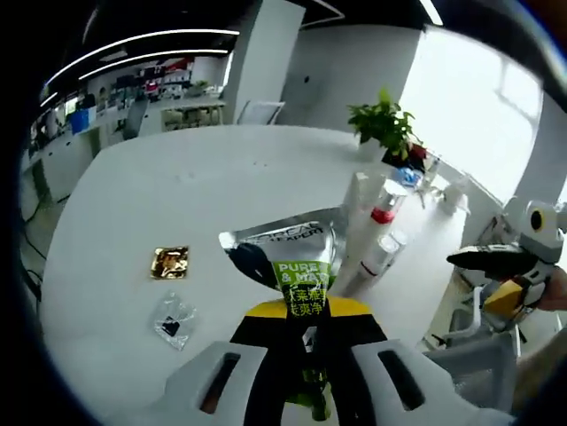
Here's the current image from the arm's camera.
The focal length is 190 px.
Input: Report the point-to-point distance between the spot at pixel (367, 61) and the spot at pixel (246, 253). In mm, please.
Output: 2835 mm
Input: What's the depth of the spot at pixel (246, 253) in this frame (mm)?
Output: The camera is 100 mm from the spot at pixel (246, 253).
Input: Given the spot at pixel (390, 118) and the spot at pixel (242, 183), return the one farther from the camera.
Output: The spot at pixel (390, 118) is farther.
